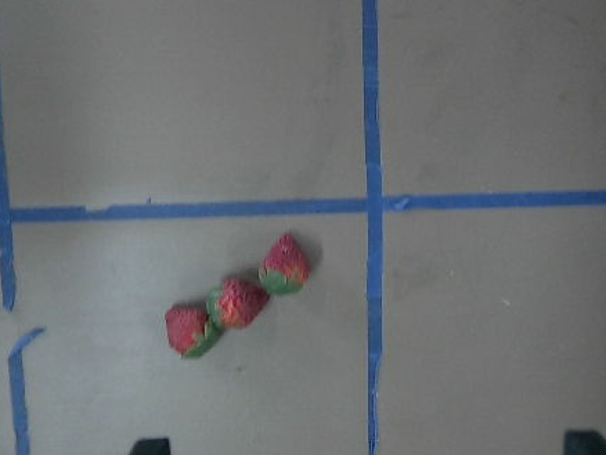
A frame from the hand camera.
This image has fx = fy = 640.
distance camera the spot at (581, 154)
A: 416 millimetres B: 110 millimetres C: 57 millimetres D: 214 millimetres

A

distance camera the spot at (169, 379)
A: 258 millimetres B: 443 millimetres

B

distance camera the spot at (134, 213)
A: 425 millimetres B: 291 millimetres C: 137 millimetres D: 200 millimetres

A

